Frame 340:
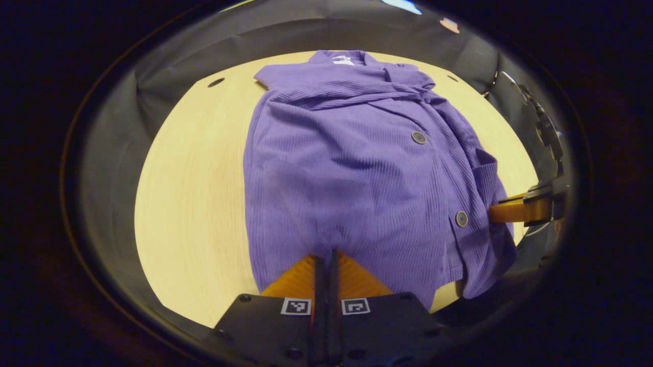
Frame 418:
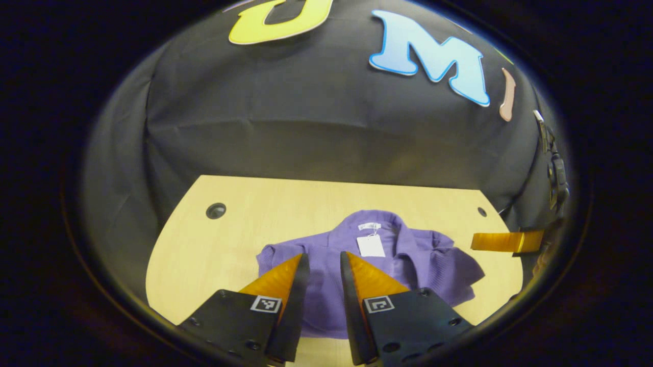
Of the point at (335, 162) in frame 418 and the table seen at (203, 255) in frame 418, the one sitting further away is the point at (335, 162) in frame 418.
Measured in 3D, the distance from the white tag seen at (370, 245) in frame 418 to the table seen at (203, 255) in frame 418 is 36 cm.
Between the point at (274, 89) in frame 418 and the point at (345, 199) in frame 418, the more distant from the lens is the point at (345, 199) in frame 418.
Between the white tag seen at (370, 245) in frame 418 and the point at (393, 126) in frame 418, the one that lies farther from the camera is the point at (393, 126) in frame 418.
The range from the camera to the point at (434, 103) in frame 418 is 32 cm.
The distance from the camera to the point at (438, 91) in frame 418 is 29 cm.
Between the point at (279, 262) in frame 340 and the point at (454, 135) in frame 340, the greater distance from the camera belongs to the point at (454, 135) in frame 340.
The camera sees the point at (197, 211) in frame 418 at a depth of 35 cm.
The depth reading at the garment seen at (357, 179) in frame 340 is 17 cm.
